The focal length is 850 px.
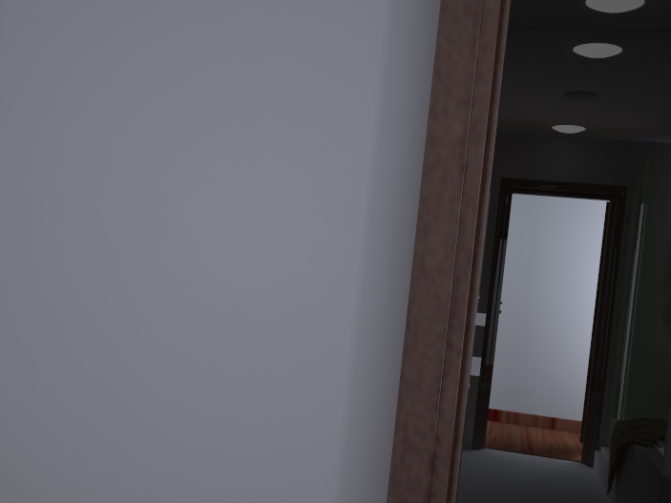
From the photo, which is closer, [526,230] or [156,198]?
[156,198]

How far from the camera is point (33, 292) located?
135cm

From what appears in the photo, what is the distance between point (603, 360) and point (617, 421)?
10.4 inches

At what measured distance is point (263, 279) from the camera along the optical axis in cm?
127

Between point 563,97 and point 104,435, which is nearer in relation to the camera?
point 104,435

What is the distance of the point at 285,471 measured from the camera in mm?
1250

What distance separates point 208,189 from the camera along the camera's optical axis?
1298 millimetres

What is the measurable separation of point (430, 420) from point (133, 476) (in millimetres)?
483

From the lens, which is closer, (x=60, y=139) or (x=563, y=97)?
(x=60, y=139)

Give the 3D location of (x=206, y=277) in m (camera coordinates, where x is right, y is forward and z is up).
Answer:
(-0.20, 1.29, -0.04)

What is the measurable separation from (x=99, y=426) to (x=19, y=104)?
0.54m

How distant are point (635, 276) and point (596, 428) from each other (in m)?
0.67

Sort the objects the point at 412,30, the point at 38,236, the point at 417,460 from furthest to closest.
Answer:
the point at 38,236 > the point at 412,30 > the point at 417,460

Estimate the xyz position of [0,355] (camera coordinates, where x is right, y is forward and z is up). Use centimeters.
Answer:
(-55, 135, -17)

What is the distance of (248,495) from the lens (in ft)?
4.13

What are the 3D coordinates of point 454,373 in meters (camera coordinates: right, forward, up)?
(0.16, 1.16, -0.17)

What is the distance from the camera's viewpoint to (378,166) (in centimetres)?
125

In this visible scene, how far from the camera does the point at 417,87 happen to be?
124cm

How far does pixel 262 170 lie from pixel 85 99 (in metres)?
0.32

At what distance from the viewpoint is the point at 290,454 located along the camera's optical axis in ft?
4.10

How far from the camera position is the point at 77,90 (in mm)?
1351

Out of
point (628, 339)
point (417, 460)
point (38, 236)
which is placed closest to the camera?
point (417, 460)

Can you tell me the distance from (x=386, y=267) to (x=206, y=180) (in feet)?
1.01
